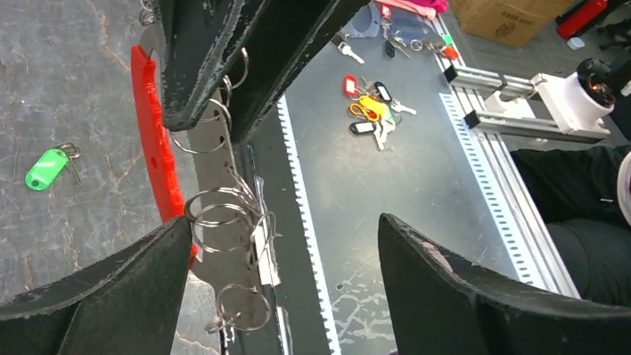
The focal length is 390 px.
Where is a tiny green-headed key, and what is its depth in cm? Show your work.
Pixel: (52, 162)
Edges: (30, 188), (61, 151)
Apparent size = sqrt((61 - 30)^2 + (188 - 151)^2) = 48 px
Real size ≈ 4.8 cm
Distance from the camera = focal length * real size / apparent size = 390 * 4.8 / 48 = 39.0 cm
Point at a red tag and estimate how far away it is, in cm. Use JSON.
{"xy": [351, 84], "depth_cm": 64.4}
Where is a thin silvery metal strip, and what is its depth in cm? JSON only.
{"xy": [285, 120], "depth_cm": 55.3}
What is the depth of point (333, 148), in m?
0.56
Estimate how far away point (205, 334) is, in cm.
38.0
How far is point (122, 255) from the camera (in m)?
0.10
